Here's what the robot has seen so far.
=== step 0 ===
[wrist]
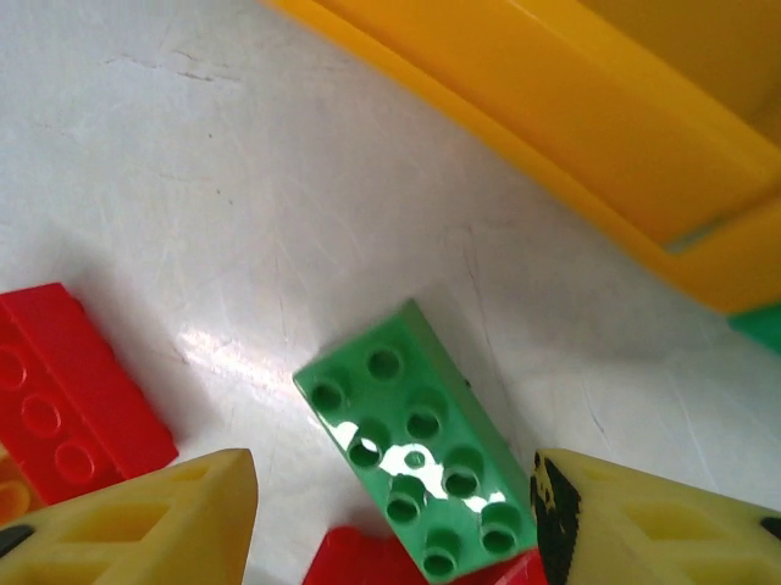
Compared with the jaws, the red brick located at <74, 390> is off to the left.
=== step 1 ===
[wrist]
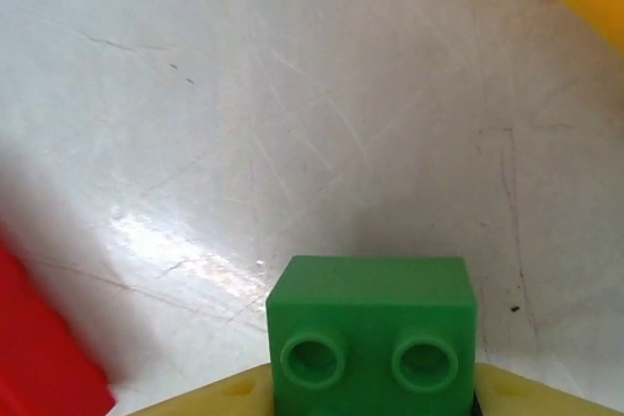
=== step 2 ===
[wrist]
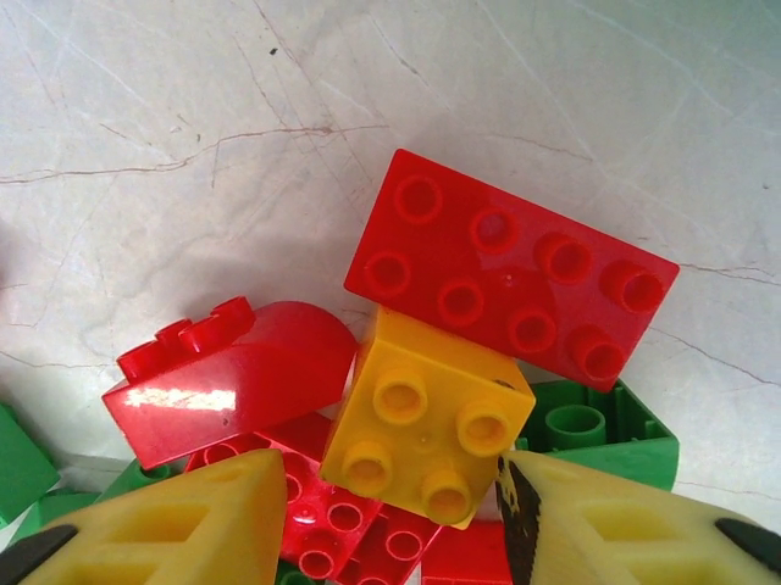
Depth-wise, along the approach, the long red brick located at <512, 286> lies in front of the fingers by 0.9 inches.
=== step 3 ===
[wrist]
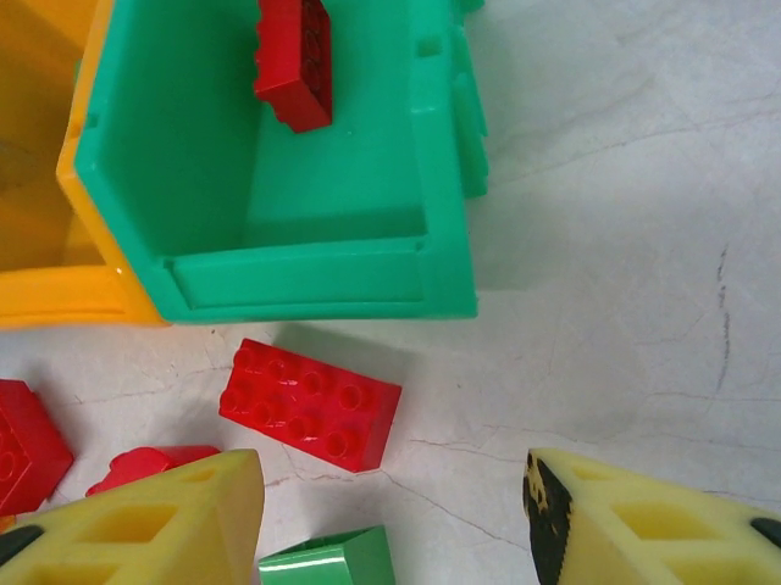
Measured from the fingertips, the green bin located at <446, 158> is 3.0 inches away.
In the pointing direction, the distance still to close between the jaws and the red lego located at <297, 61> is 5.9 inches.
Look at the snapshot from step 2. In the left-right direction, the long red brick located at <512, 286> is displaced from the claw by 1.0 inches to the right.
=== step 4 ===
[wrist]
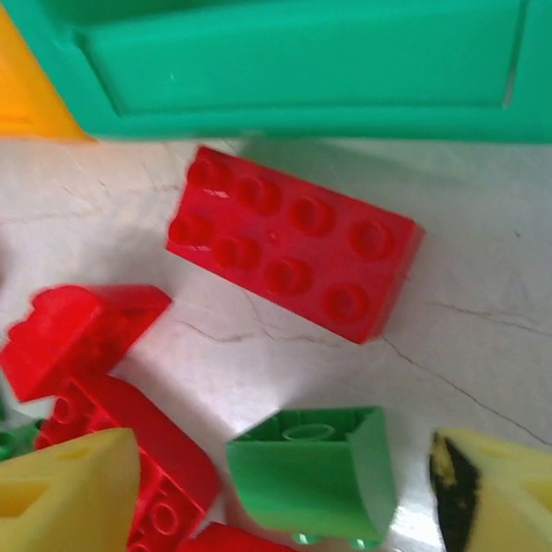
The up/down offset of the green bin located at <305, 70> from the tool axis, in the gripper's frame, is 2.8 inches up.
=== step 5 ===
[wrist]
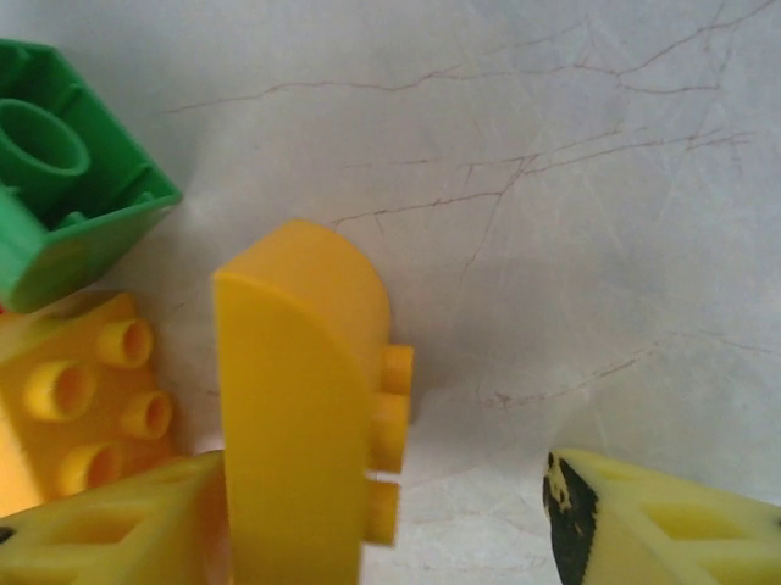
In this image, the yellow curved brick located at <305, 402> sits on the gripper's left.
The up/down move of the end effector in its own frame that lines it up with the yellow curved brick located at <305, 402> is 1.3 inches up.
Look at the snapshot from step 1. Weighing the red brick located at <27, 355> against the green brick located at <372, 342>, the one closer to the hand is the green brick.
